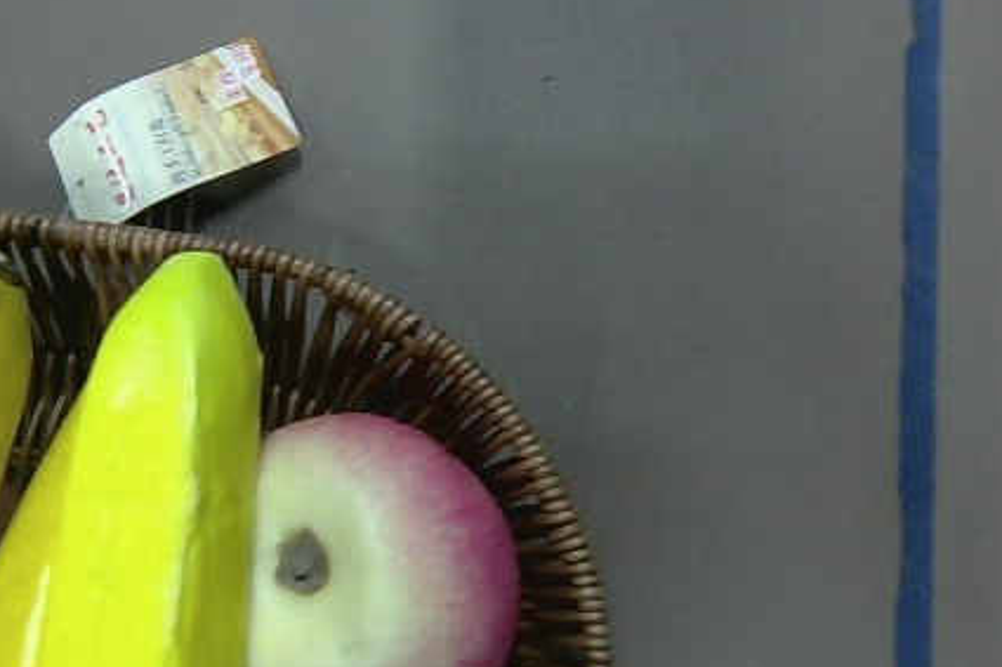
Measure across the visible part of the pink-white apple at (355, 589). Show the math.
Real size ≈ 6.1 cm
Edge pixels: (253, 582), (517, 601)
Size in pixels = √((517 − 253)² + (601 − 582)²) = 265 px
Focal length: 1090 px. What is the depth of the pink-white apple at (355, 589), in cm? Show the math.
Distance from the camera = focal length × real size / size in pixels = 1090 × 6.1 / 265 = 25.1 cm
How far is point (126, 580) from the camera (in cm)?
21.3
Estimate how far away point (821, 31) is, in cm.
32.2
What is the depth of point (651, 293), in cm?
31.9
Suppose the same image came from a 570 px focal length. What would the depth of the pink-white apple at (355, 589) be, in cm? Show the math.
Distance from the camera = focal length × real size / size in pixels = 570 × 6.1 / 265 = 13.1 cm
